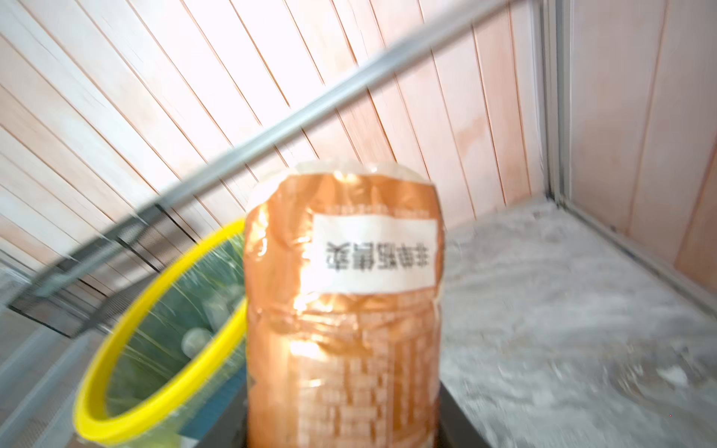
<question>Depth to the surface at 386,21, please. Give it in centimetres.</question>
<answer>~40.0 centimetres.</answer>
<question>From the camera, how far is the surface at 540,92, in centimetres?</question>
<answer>~45.0 centimetres.</answer>
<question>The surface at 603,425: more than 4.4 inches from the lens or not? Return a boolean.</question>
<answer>True</answer>
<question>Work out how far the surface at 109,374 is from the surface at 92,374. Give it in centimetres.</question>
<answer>~1.5 centimetres.</answer>
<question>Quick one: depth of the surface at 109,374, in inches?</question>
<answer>~11.6 inches.</answer>
